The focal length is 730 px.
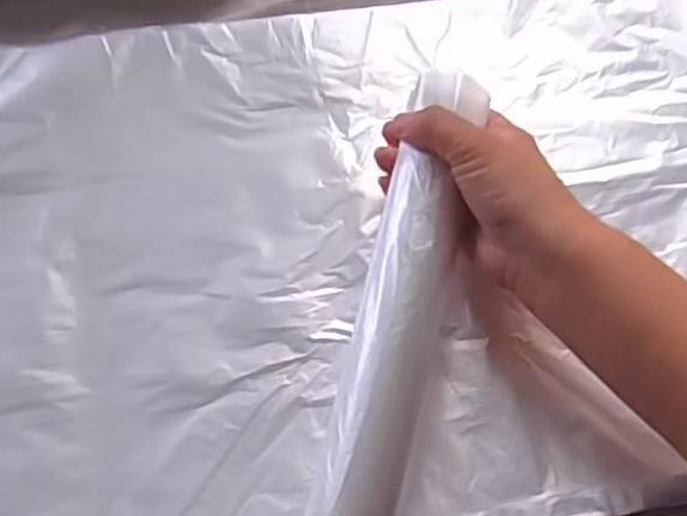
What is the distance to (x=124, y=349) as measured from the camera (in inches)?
15.71

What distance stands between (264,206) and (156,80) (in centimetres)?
10.6

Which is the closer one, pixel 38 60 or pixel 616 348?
pixel 616 348

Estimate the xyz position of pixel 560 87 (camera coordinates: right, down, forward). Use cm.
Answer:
(13.1, -10.3, 42.2)

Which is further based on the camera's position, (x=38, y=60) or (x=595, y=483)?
(x=38, y=60)

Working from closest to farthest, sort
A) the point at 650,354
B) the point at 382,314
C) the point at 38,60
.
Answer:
1. the point at 650,354
2. the point at 382,314
3. the point at 38,60

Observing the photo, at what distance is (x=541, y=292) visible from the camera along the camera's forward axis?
323 mm

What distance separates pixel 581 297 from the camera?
0.309 m

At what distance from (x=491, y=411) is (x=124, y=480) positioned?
7.09 inches

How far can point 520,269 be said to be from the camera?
32.9 centimetres

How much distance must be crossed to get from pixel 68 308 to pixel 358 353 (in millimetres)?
166

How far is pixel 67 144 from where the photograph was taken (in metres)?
0.444

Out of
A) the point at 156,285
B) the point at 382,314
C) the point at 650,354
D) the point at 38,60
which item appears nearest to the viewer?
the point at 650,354

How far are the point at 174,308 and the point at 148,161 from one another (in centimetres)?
9.0

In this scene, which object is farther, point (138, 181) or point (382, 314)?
point (138, 181)

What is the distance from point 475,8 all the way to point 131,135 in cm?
21.7

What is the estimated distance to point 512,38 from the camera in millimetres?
434

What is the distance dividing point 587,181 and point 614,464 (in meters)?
0.156

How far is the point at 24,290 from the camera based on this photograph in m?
0.416

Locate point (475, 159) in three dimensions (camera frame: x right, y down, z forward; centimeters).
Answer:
(6.1, -4.5, 32.7)

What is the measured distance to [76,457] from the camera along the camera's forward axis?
1.254 ft

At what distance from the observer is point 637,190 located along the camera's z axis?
0.396 m

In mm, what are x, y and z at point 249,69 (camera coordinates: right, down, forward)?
(-53, -112, 446)
